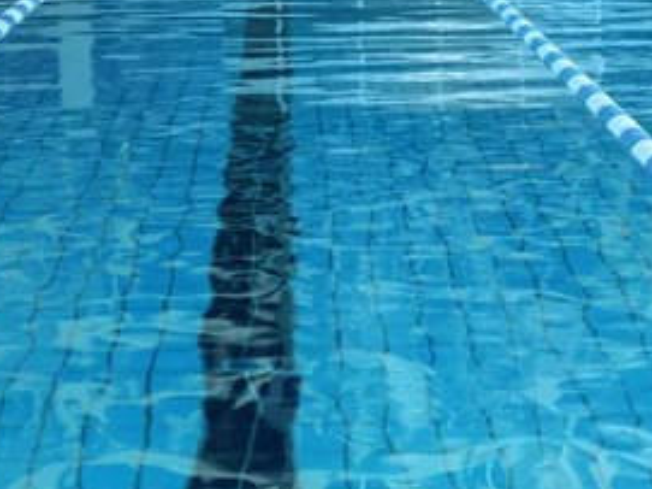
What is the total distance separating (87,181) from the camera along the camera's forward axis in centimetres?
512

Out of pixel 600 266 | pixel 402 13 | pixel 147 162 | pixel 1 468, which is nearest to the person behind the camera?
pixel 1 468

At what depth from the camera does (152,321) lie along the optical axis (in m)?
3.86

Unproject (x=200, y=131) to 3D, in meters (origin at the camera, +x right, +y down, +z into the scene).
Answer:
(-0.35, -0.32, 5.81)

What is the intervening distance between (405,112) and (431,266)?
1.81 metres

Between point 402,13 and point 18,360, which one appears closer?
point 18,360

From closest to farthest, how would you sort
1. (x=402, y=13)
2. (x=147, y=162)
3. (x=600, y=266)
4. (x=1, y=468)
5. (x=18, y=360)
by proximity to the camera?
(x=1, y=468)
(x=18, y=360)
(x=600, y=266)
(x=147, y=162)
(x=402, y=13)

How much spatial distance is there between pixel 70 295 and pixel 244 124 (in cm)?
194

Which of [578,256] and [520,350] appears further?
[578,256]

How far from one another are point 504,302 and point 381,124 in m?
1.94

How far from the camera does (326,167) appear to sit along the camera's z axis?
5.27m

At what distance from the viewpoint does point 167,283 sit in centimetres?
415

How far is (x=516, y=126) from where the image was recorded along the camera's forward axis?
227 inches

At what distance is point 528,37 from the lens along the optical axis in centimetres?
711

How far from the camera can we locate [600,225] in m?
4.61

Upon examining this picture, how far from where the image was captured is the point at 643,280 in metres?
4.13

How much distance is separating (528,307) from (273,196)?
117 cm

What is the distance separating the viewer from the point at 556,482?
298 cm

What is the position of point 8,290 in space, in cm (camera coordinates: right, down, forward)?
(-63, 9, 407)

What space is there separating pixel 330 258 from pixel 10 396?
42.9 inches

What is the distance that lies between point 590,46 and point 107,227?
314 cm

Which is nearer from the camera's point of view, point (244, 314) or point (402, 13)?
point (244, 314)

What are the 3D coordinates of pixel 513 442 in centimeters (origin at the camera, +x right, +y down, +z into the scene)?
(28, 30, 315)
